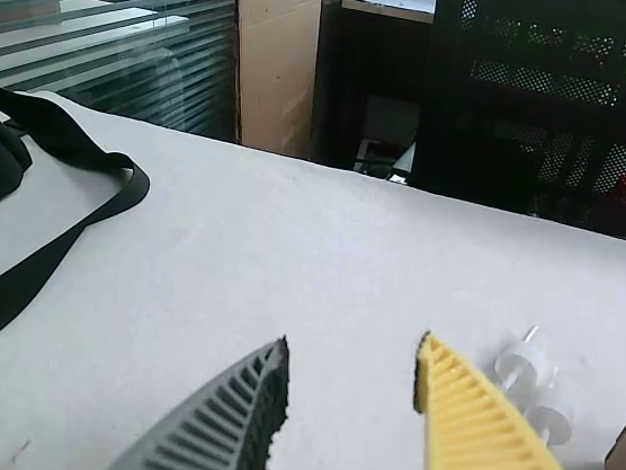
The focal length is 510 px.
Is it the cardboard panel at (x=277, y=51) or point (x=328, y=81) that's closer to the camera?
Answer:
The nearer one is the cardboard panel at (x=277, y=51).
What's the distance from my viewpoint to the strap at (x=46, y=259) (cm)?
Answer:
It's 32.9 centimeters away.
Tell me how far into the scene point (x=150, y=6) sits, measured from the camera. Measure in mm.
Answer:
That's 851 millimeters.
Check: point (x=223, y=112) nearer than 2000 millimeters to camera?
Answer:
Yes
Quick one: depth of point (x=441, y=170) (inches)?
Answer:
Roughly 25.4 inches.
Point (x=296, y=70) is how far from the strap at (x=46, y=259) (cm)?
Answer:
They're about 100.1 centimeters apart.
